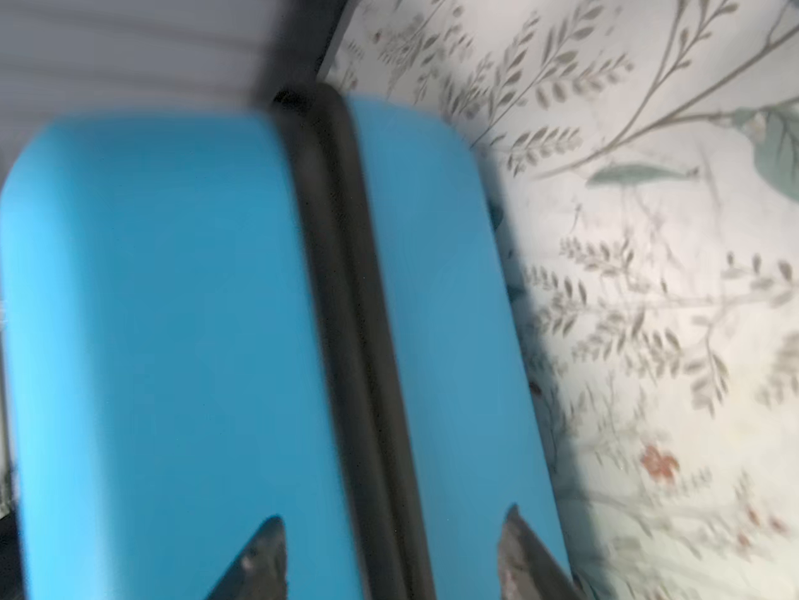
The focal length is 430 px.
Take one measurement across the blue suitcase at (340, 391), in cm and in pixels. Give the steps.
Actual size ≈ 19.2 cm
Edges: (11, 421), (524, 375)
Size in pixels = sqrt((524 - 11)^2 + (421 - 375)^2) = 515 px
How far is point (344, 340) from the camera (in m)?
0.15
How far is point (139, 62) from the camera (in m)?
0.38
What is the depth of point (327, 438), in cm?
14.1
